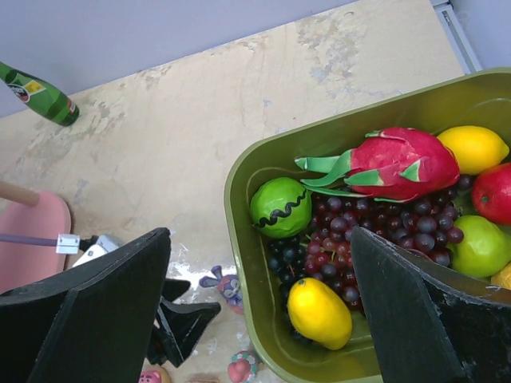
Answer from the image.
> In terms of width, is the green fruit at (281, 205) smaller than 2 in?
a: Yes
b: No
b
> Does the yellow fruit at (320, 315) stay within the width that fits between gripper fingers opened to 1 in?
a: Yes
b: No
b
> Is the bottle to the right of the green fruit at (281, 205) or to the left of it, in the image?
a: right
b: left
b
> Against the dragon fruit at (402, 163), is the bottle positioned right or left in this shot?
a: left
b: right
a
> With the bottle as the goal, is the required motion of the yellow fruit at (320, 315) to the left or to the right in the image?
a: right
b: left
b
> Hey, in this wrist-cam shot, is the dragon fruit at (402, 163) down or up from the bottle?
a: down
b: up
a
